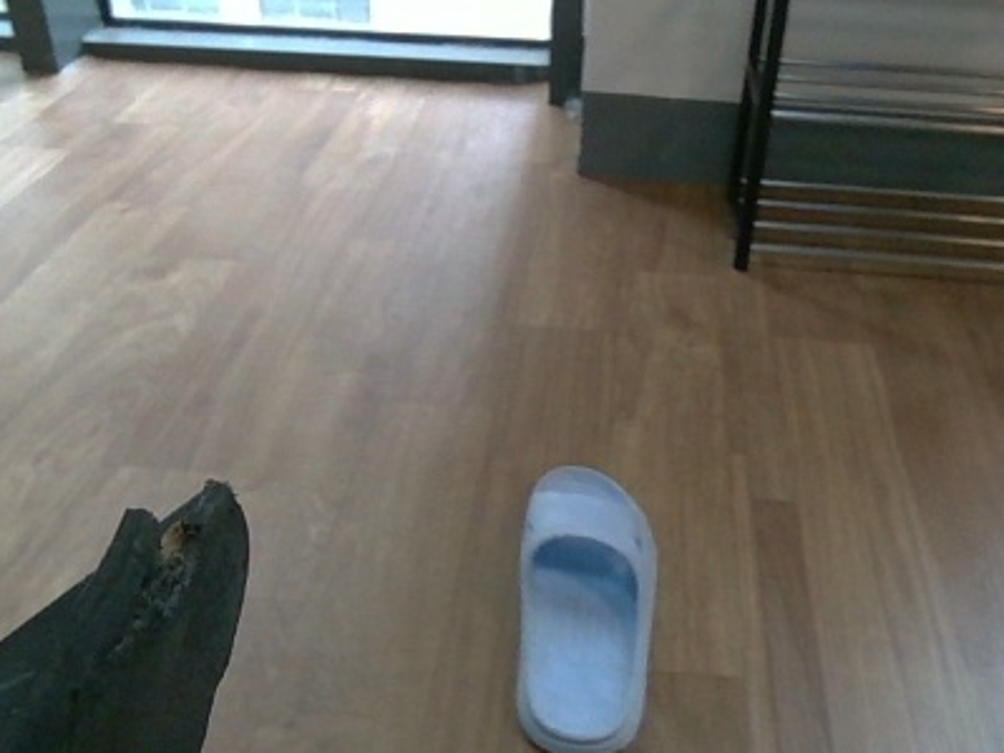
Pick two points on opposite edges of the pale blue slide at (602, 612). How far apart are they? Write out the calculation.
Physical size: about 9.0 cm
Opposite edges: (523, 611), (651, 614)
Size in the image = sqrt((651 - 523)^2 + (614 - 611)^2) = 128 px
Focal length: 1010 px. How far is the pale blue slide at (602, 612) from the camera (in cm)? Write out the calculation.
Depth = focal length * physical size / size in the image = 1010 * 9.0 / 128 = 71.0 cm
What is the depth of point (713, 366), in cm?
98.7
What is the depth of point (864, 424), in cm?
91.3
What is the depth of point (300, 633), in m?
0.706
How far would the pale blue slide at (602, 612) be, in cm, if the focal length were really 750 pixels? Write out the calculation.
Depth = focal length * physical size / size in the image = 750 * 9.0 / 128 = 52.7 cm
